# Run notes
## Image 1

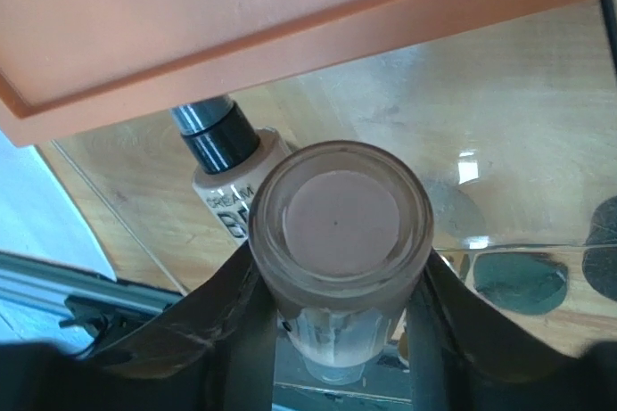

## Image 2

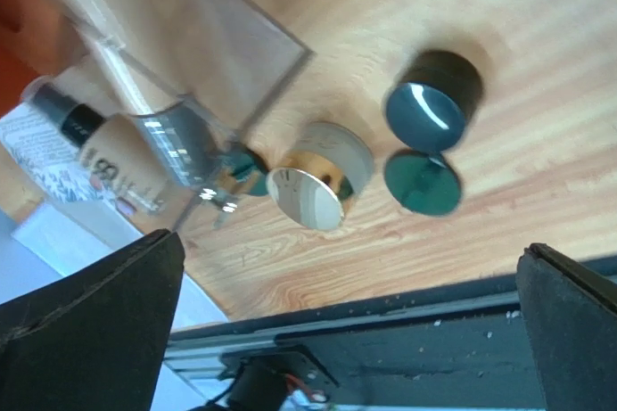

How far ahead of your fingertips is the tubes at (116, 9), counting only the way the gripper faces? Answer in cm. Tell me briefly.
Approx. 11.2cm.
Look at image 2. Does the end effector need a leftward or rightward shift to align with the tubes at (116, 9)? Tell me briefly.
That's left.
